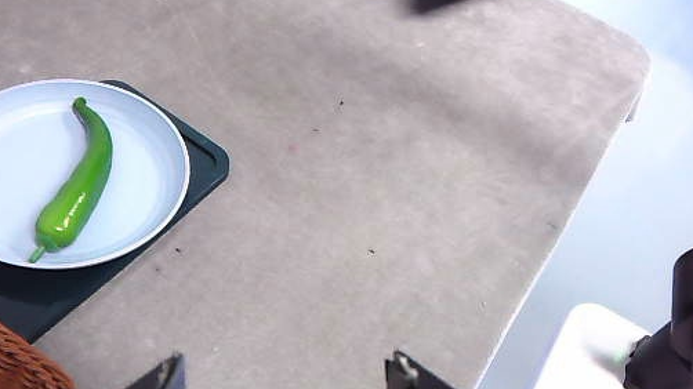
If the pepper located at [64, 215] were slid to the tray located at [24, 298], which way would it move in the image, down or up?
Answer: Down
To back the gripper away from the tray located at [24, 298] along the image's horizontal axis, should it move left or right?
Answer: Right
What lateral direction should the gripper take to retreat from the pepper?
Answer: Right
